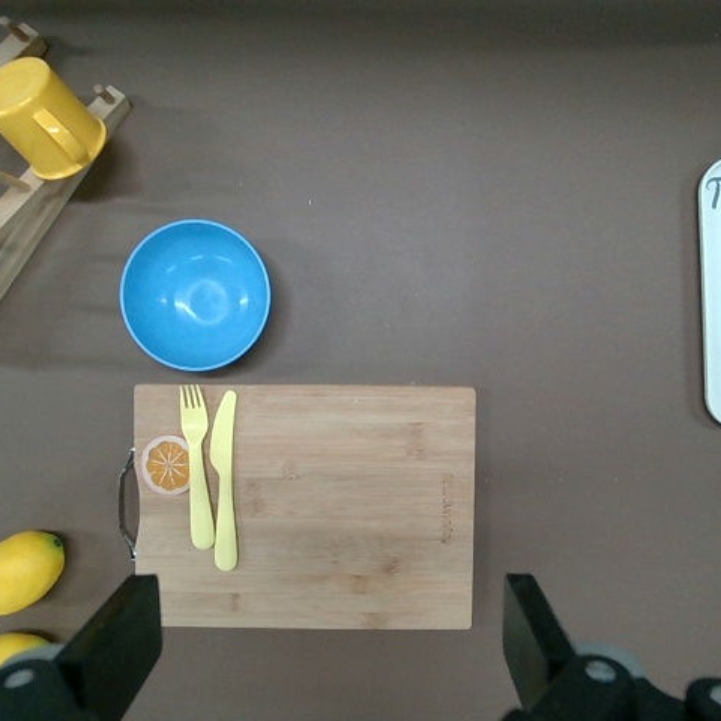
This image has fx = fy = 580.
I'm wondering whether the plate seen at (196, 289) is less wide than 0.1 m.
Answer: no
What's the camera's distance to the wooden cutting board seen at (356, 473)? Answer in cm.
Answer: around 56.1 cm
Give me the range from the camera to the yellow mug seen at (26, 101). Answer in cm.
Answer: around 45.0 cm
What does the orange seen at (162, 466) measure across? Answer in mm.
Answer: around 49 mm
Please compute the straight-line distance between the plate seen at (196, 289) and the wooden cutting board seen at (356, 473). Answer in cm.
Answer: around 23.5 cm
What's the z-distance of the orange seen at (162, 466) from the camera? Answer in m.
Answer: around 0.558 m
